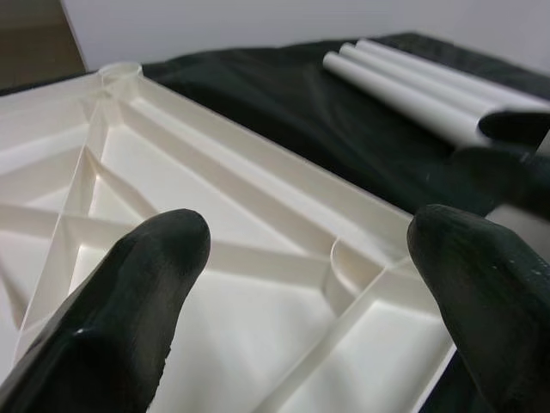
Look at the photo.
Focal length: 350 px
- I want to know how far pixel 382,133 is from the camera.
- 42.1 cm
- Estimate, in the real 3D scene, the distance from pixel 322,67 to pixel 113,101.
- 33.7 cm
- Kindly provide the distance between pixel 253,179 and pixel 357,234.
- 10.2 cm
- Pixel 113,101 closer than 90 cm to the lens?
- yep
